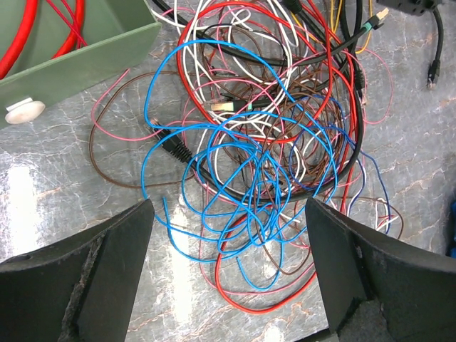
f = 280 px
What is the Euclidean distance from the gripper fingertips to the small plug at <434, 68> in centimetres? No need to be exact. Answer: ~42 cm.
pointing line of jaws within 4 cm of the green box at <125, 21>
Answer yes or no. Answer: No.
how far forward along the approach axis is the green box at <125, 21> relative to the finger tips
In centimetres, please. No need to be exact. Answer: ~14 cm.
